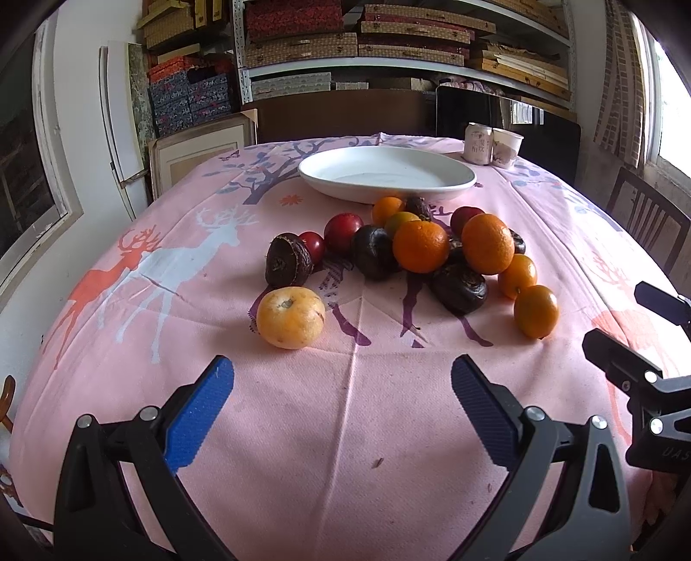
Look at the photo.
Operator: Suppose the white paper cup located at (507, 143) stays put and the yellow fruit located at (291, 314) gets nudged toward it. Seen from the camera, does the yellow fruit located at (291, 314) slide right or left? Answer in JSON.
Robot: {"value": "right"}
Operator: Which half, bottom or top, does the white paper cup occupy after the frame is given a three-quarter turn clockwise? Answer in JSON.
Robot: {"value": "top"}
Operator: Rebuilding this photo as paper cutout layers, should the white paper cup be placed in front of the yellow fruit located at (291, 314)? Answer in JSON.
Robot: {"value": "no"}
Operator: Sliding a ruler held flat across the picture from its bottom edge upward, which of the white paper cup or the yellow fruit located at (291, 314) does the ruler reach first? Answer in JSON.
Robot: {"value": "the yellow fruit"}
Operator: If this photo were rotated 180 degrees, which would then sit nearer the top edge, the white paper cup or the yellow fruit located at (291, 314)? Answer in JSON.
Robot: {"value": "the yellow fruit"}
